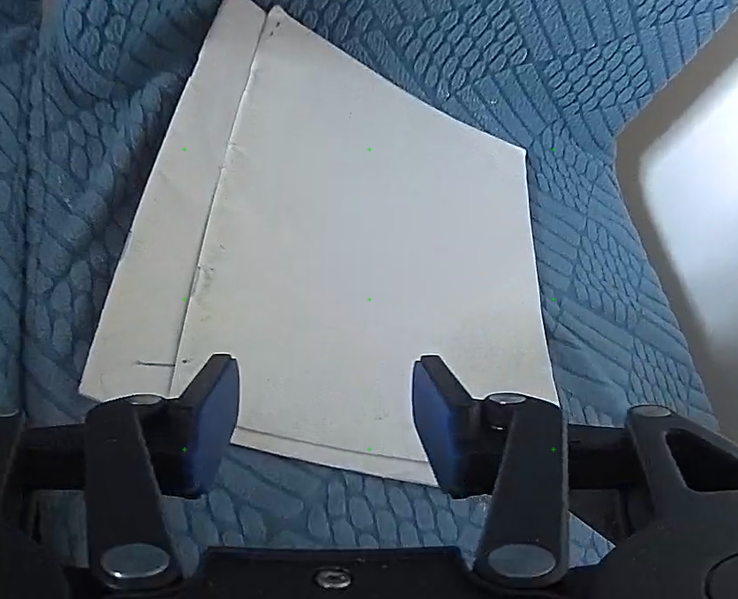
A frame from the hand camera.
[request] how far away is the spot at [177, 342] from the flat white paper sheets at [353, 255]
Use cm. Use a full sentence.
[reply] Taking depth into account, the flat white paper sheets at [353, 255] and the spot at [177, 342] are 9 centimeters apart.
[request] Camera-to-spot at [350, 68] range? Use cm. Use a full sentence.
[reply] From where the picture was taken, the spot at [350, 68] is about 31 centimeters away.
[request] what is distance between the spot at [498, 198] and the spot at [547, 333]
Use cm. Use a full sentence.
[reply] The 3D distance between the spot at [498, 198] and the spot at [547, 333] comes to 8 centimeters.
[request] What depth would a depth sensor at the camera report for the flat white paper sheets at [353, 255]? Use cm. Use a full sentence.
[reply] The flat white paper sheets at [353, 255] are at a depth of 28 centimeters.
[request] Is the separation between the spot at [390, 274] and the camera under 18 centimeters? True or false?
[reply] false
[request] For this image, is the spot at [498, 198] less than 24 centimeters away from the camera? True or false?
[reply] false
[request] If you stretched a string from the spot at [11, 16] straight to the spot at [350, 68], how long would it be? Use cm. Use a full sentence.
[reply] Taking depth into account, the spot at [11, 16] and the spot at [350, 68] are 17 centimeters apart.
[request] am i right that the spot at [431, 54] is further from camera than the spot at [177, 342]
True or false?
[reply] true
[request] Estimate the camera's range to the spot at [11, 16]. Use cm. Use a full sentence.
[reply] Measured from the camera, the spot at [11, 16] is 23 centimeters away.
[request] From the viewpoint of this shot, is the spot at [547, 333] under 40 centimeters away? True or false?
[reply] true
